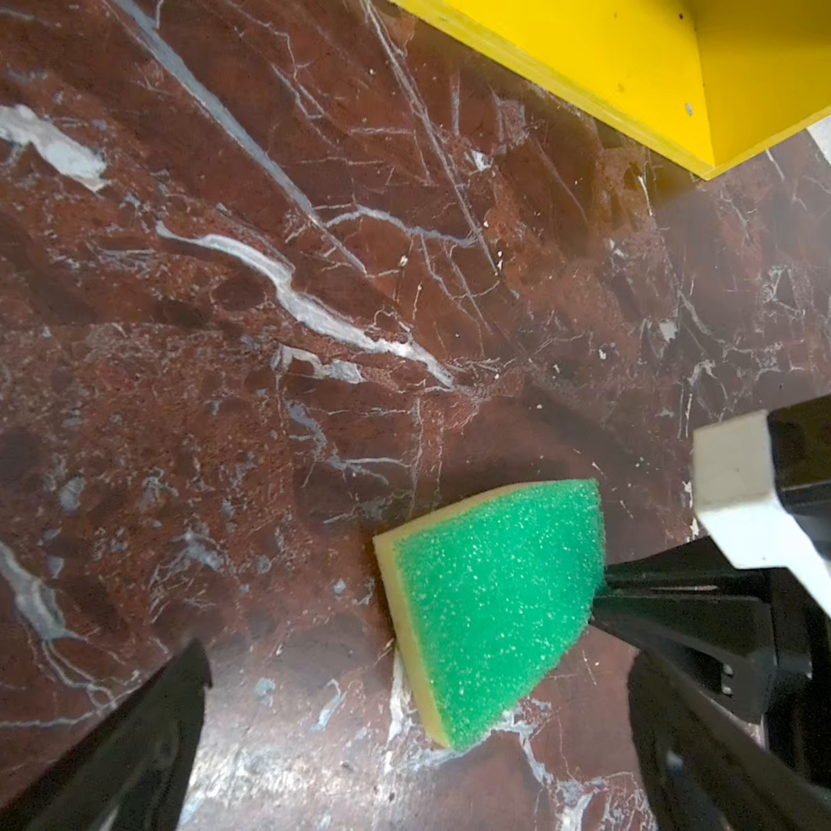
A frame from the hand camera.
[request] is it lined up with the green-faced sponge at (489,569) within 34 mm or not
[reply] no
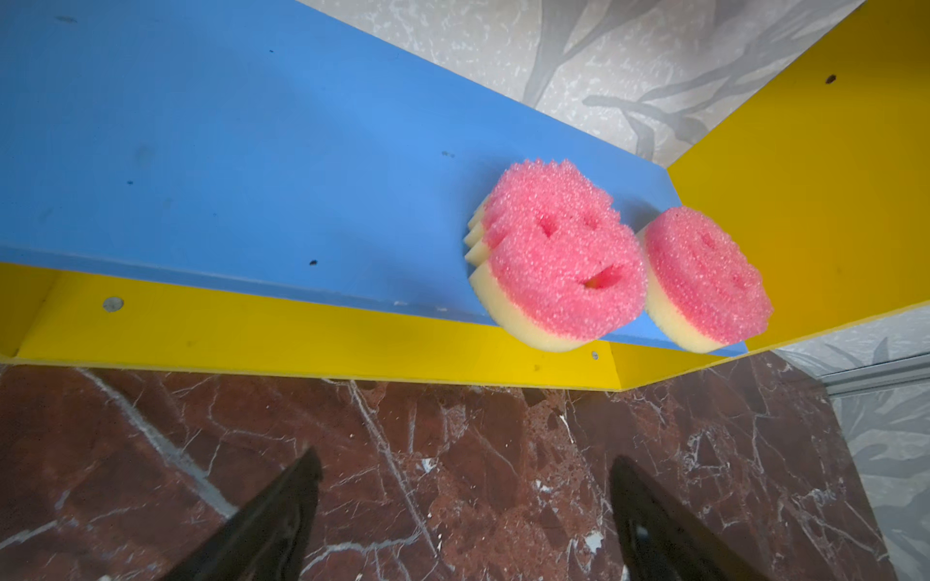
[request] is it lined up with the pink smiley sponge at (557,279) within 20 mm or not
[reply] no
